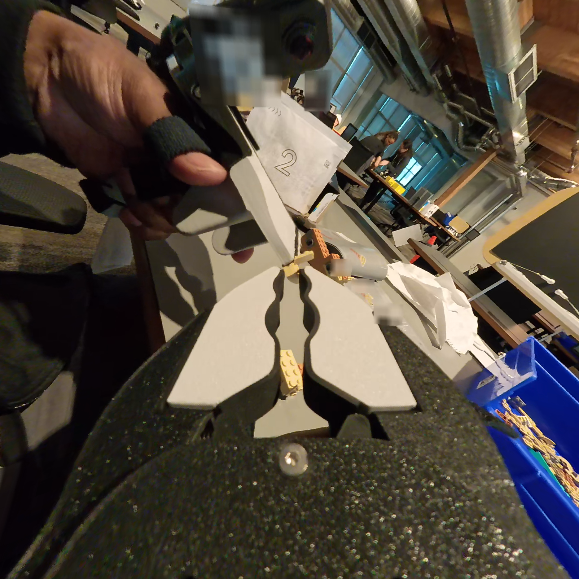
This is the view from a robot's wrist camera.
Prompt: Need depth of the surface at column 110, row 412 from the camera.
Response: The camera is 0.062 m from the surface at column 110, row 412.

Prompt: Does the surface at column 309, row 233 sit beyond the 0.9 m mark from the camera? Answer yes or no.
Response: No.

Prompt: Please report the distance between the lens and the surface at column 413, row 367.
Response: About 0.073 m.

